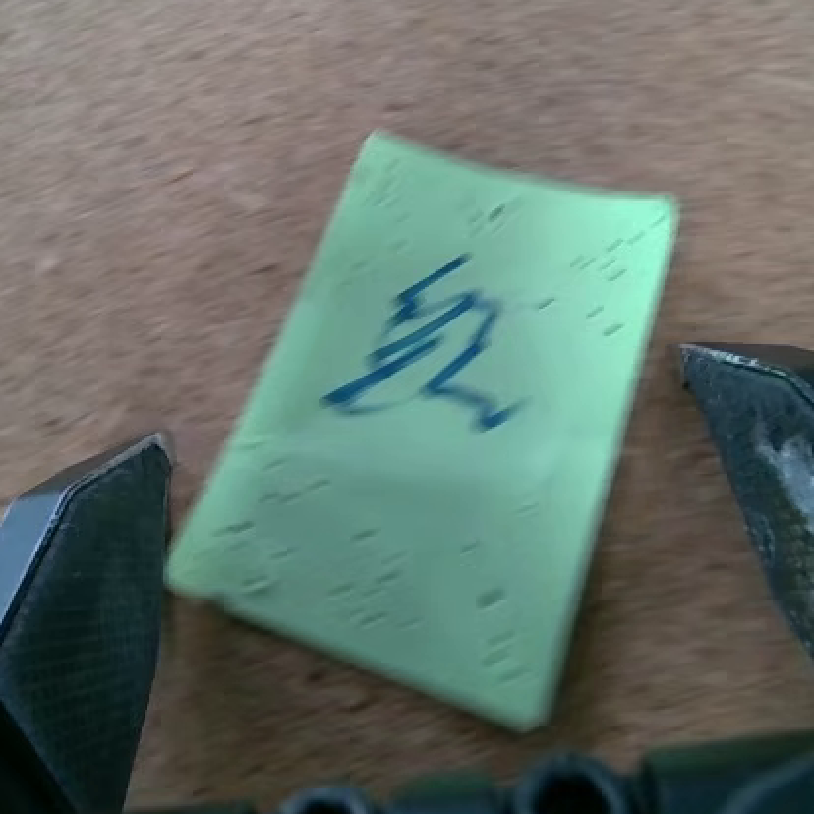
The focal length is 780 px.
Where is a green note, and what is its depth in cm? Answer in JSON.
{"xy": [400, 508], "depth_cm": 10.7}
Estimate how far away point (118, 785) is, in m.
0.076
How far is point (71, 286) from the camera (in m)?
0.132
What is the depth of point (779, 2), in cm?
13.1
